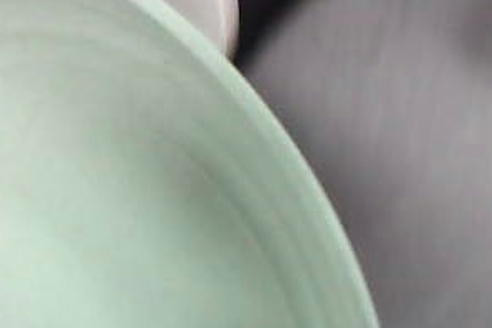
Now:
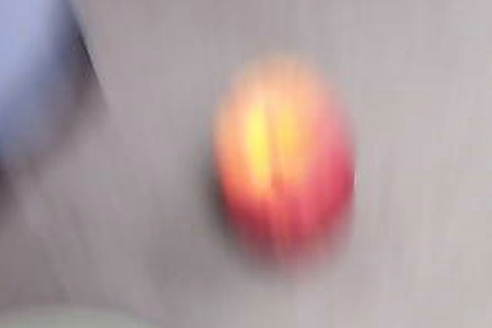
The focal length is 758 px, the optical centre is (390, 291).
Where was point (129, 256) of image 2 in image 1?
[438, 22]
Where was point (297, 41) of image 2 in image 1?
out of view
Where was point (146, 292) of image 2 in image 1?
[450, 53]
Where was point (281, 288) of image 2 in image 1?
out of view
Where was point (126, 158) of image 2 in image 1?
out of view
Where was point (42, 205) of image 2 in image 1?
out of view
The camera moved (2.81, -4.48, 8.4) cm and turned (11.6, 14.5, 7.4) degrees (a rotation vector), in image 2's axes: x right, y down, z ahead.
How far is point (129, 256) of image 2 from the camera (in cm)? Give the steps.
Same point in image 1: (438, 22)
Lens distortion: small
Without the rotation = (438, 22) rotated by (-11.6, -14.5, -7.4) degrees = (222, 190)
Shift in x = 222 - 129 = 93 px
Pixels from centre = 222 - 390 = -168 px
Depth = (focal length * move right - pixels from centre * move ahead) / shift = (758 * 2.81 - (-168) * 8.4) / 93 = (2129.98 - (-1411.2)) / 93 = 3541.18 / 93 = 38.1 cm
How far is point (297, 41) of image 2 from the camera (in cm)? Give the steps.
Same point in image 1: out of view, so can't triangulate
Estimated depth ~ 44.4 cm
